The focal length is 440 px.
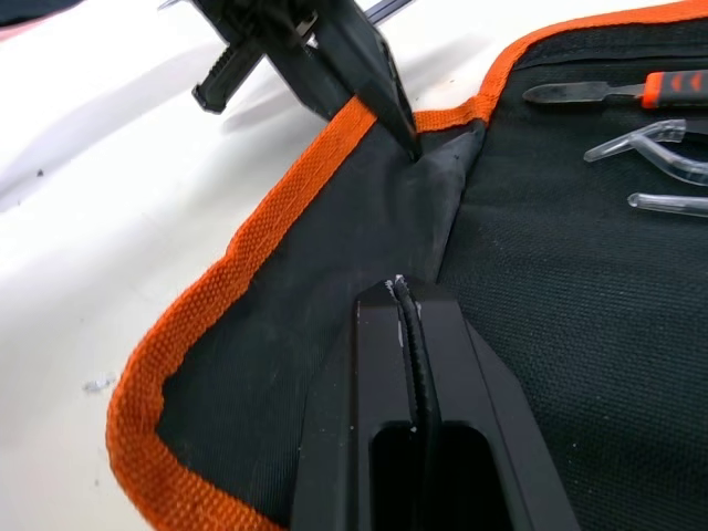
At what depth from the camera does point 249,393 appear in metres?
0.092

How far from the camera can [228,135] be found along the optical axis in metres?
0.197

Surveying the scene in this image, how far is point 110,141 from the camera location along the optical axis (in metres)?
0.228

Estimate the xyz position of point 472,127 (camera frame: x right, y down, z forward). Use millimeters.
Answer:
(43, -48, 154)

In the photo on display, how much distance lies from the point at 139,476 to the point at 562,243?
0.343 ft

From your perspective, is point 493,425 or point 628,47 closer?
point 493,425

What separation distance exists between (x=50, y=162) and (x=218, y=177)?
0.124 meters

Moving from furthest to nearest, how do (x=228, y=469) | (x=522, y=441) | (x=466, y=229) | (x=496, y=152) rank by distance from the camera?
(x=496, y=152) → (x=466, y=229) → (x=228, y=469) → (x=522, y=441)

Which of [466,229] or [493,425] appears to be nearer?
[493,425]

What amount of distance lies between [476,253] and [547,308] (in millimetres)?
25

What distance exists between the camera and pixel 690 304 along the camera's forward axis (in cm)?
8.8

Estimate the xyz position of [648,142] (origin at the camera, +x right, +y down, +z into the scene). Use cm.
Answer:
(8.6, -3.5, 12.5)

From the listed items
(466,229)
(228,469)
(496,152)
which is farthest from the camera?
(496,152)

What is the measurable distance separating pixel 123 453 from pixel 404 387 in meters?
0.054

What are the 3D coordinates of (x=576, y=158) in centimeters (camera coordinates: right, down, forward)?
(7.0, -3.3, 13.4)

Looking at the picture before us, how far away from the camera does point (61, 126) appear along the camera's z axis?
26.0 centimetres

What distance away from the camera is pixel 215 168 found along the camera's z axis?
181mm

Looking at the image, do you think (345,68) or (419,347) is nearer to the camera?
(419,347)

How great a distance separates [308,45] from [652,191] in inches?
4.76

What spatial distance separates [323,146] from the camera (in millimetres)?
136

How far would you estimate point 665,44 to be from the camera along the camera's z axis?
0.143m

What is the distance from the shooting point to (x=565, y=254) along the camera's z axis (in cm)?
10.5

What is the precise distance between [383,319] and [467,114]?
115mm
